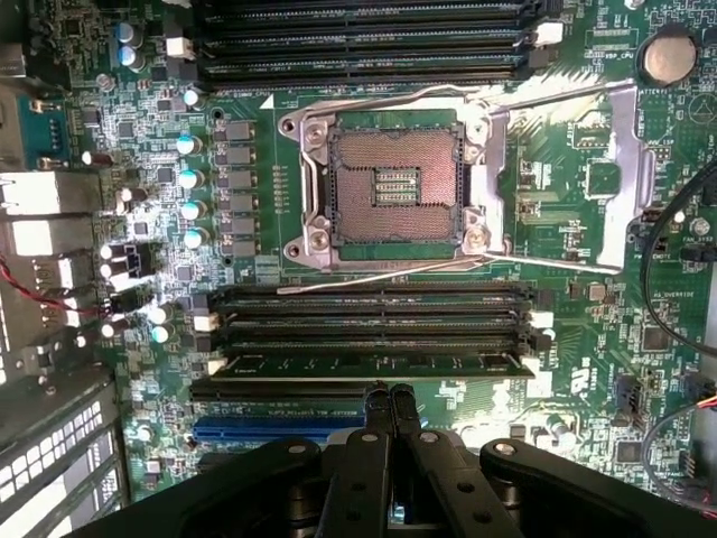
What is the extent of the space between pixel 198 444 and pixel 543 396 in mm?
174

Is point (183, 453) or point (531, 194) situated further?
point (183, 453)

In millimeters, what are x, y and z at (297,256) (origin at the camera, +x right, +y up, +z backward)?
(-28, 8, -203)

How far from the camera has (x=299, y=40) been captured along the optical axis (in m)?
0.186

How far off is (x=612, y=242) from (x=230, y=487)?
0.433ft

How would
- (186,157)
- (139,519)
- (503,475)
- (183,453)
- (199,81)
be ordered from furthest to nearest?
(183,453)
(186,157)
(199,81)
(503,475)
(139,519)

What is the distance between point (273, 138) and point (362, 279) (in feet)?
0.243

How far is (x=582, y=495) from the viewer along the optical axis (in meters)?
0.081

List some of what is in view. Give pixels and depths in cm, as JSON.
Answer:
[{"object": "CPU socket", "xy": [393, 186], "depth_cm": 19.5}, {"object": "ram", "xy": [370, 361], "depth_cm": 19.8}]

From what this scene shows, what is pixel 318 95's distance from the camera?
0.191 meters

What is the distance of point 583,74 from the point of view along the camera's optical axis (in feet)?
0.604

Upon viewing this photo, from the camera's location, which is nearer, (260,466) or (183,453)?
(260,466)

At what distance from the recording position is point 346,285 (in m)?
0.202

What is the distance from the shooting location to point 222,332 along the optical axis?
0.201m

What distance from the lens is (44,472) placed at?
173 millimetres

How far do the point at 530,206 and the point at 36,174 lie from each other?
20.6 centimetres

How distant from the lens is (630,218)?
0.136m

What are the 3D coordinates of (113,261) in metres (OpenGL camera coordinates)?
(-0.113, 0.006, -0.203)
